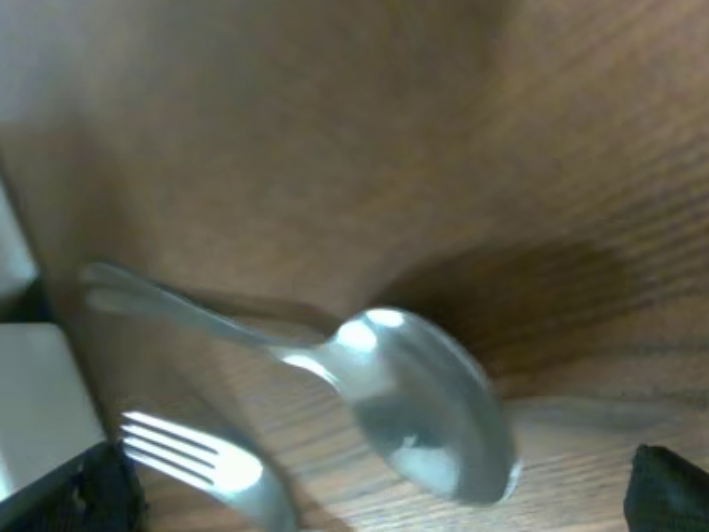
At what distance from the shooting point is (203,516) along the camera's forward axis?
225 mm

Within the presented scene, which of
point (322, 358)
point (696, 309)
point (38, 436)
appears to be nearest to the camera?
point (696, 309)

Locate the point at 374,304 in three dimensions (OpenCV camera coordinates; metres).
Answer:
(0.005, 0.010, 0.155)

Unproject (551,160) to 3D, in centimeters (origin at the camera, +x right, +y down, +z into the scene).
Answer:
(4.0, -2.1, 11.9)

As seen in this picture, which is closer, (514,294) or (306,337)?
(514,294)

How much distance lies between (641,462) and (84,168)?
0.21 meters

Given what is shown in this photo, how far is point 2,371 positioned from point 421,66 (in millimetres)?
194

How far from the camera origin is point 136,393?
23.9 centimetres

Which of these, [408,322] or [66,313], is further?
[66,313]

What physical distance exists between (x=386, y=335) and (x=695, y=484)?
0.241ft

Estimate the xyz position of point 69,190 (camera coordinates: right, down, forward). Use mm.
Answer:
(-113, -30, 243)

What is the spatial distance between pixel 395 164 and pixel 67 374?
7.30 inches

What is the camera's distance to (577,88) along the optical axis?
0.373ft

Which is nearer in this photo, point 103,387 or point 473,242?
point 473,242

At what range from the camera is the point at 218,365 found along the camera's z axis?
0.661ft

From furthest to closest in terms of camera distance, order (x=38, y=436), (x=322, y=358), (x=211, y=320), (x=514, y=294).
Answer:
(x=38, y=436) > (x=211, y=320) > (x=322, y=358) > (x=514, y=294)

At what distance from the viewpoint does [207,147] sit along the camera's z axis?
0.18m

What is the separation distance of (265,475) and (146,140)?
11.7cm

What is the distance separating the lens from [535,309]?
128 mm

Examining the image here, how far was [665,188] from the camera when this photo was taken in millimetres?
107

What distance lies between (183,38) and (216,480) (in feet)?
0.47

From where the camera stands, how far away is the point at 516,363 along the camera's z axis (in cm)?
13.2

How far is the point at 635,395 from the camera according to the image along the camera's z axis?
0.12 meters
